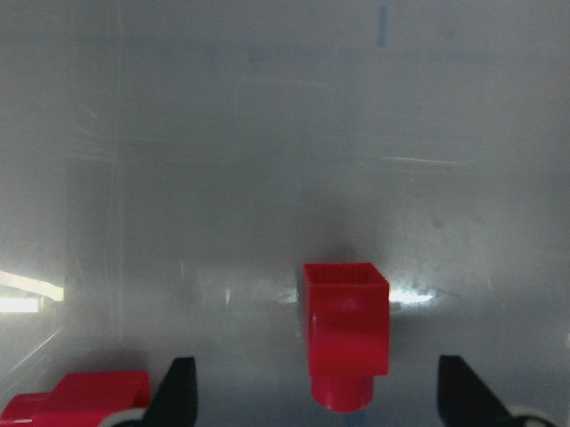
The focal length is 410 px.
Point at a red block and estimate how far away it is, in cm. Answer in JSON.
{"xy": [347, 313], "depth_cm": 15.6}
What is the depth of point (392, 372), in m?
0.199
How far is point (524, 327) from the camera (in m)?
0.200
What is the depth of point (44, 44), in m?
0.173
